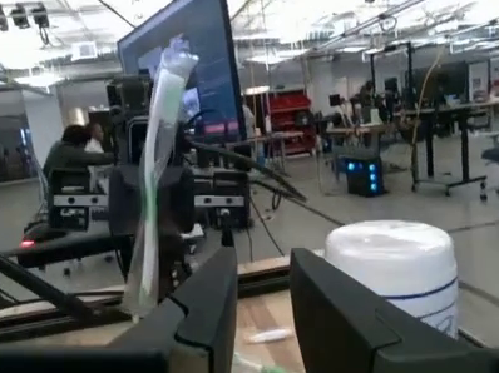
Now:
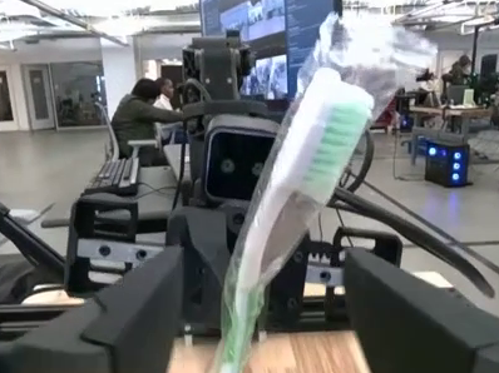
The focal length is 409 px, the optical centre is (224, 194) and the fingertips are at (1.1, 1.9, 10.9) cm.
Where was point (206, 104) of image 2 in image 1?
[125, 113]
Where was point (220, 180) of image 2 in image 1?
[138, 153]
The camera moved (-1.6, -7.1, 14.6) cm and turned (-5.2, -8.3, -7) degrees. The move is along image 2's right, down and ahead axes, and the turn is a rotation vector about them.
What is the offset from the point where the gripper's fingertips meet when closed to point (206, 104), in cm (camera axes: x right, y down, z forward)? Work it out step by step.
In image 1: (125, 113)
Lens distortion: small
With the camera's turn undone = (125, 113) rotated by (5.2, 8.3, 7) degrees = (197, 68)
Parallax in y = 68 − 104 = -36 px
Pixels from centre = 68 − 194 = -126 px
Depth = (focal length × move down − pixels from centre × move ahead) ÷ parallax = (409 × (-7.1) − (-126) × 14.6) ÷ (-36) = (-2903.9 − (-1839.6)) ÷ (-36) = -1064.3 ÷ (-36) = 29.6 cm
Right of the camera = (x − centre x) × depth ÷ focal length = (206 − 224) × 29.6 ÷ 409 = -1.3 cm
Down from the camera = (y − centre y) × depth ÷ focal length = (104 − 194) × 29.6 ÷ 409 = -6.5 cm
Offset = (right, down, depth) − fingertips = (-1.3, -6.5, 29.6) − (1.1, 1.9, 10.9) = (-2.4, -8.4, 18.7) cm
Between the fingers? no
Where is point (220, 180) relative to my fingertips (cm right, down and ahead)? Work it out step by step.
In image 1: (138, 153)
Lens distortion: small
With the camera's turn undone = (138, 153) rotated by (5.2, 8.3, 7) degrees = (205, 110)
Parallax in y = 110 − 180 = -70 px
Pixels from centre = 110 − 194 = -84 px
Depth = (focal length × move down − pixels from centre × move ahead) ÷ parallax = (409 × (-7.1) − (-84) × 14.6) ÷ (-70) = (-2903.9 − (-1226.4)) ÷ (-70) = -1677.5 ÷ (-70) = 24.0 cm
Right of the camera = (x − centre x) × depth ÷ focal length = (220 − 224) × 24.0 ÷ 409 = -0.2 cm
Down from the camera = (y − centre y) × depth ÷ focal length = (180 − 194) × 24.0 ÷ 409 = -0.8 cm
Offset = (right, down, depth) − fingertips = (-0.2, -0.8, 24.0) − (1.1, 1.9, 10.9) = (-1.3, -2.7, 13.1) cm
Between the fingers? no
